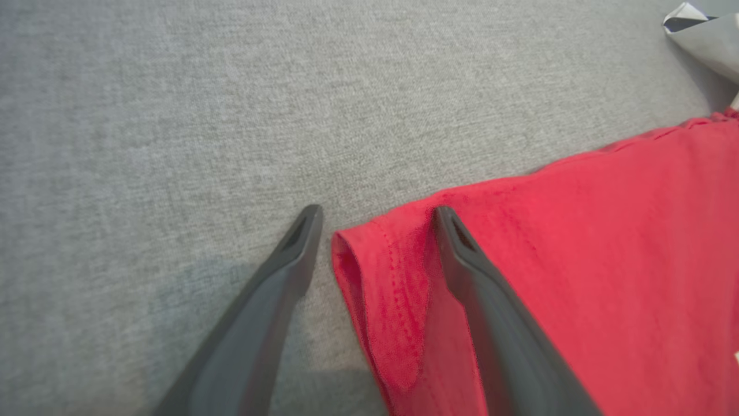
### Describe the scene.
A piece of red fabric with stitched edges lies on a grey, textured surface, filling much of the right side. Two dark gripper fingers reach in from the bottom, on either side of the fabric's corner. A whitish object is partly visible at the top right.

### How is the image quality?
The view is evenly lit but somewhat soft and hazy, with the gripper fingers blurred.

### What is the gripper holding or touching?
Its open fingers are around the corner of the red fabric, with one finger over or against it, but it doesn't appear to be gripped firmly.

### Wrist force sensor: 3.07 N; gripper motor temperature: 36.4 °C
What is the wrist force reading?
3.07 N

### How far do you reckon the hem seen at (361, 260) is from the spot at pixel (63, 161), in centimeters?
9.1

